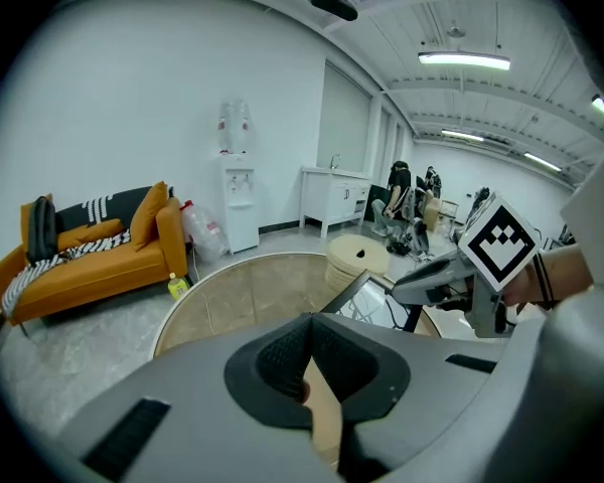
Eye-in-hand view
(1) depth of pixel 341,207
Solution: Approximately 188.4 cm.
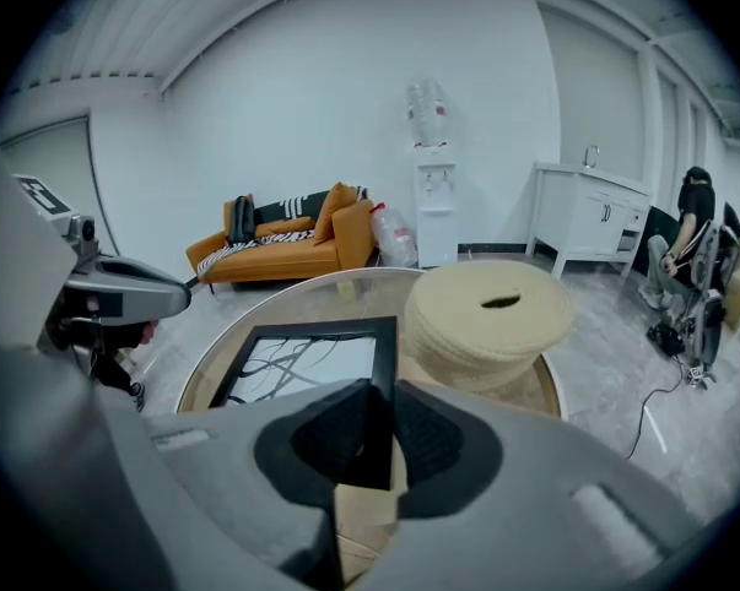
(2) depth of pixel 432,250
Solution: Approximately 130.3 cm.
